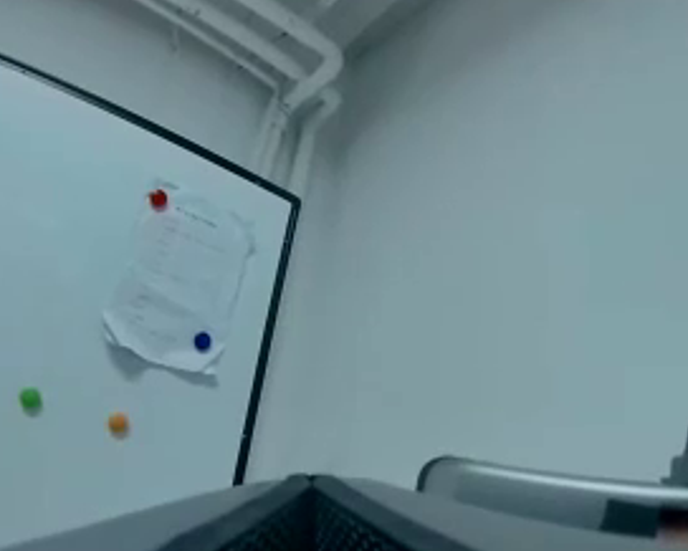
I'd like to know the distance between pixel 1,461 and pixel 104,84. Answer in m.
1.51 m

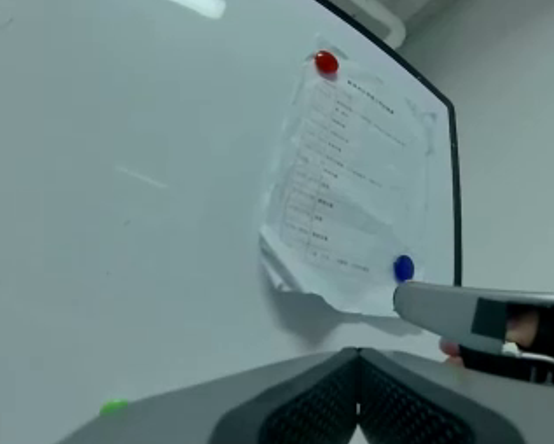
I'd like to know the distance between pixel 221,402 and pixel 380,425. Answer in m.
0.06 m

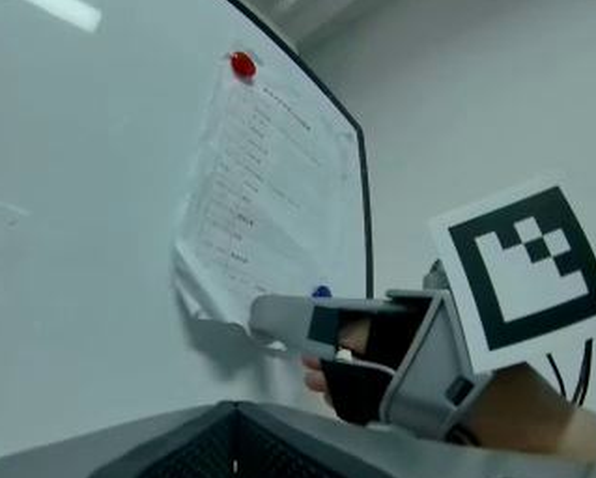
I'd like to know the distance between pixel 256,96 and pixel 413,142. Answer in m.
1.14 m

